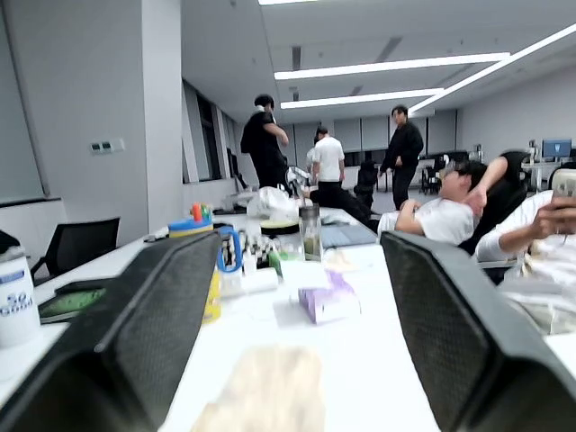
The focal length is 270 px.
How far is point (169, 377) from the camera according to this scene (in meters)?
0.070

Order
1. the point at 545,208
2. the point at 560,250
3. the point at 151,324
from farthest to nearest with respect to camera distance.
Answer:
1. the point at 560,250
2. the point at 545,208
3. the point at 151,324

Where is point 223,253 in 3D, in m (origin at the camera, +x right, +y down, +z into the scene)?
(-0.152, 0.055, 0.591)

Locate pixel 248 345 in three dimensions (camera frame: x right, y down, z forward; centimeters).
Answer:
(-7.7, 20.3, 47.2)

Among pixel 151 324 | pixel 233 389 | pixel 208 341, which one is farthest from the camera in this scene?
pixel 208 341

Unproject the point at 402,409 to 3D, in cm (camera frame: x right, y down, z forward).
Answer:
(12.7, 21.2, 31.9)

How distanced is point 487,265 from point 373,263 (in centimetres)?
46.2

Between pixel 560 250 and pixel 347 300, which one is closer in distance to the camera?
pixel 347 300

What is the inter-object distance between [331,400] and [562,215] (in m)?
0.703

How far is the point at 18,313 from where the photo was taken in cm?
53.0

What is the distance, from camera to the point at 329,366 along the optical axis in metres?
0.401

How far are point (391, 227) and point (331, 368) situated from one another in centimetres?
125.5

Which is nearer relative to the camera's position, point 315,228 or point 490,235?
point 315,228

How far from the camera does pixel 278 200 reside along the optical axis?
1.690 metres

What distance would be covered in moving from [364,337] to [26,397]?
0.476m

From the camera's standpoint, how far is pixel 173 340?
71 mm

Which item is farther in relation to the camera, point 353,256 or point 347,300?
point 353,256

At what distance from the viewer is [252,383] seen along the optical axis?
1.247 feet

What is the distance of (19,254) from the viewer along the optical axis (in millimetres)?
535

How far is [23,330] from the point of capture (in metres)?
0.539

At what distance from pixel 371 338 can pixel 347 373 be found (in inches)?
3.58

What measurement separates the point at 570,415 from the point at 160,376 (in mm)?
81

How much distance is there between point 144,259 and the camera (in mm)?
69
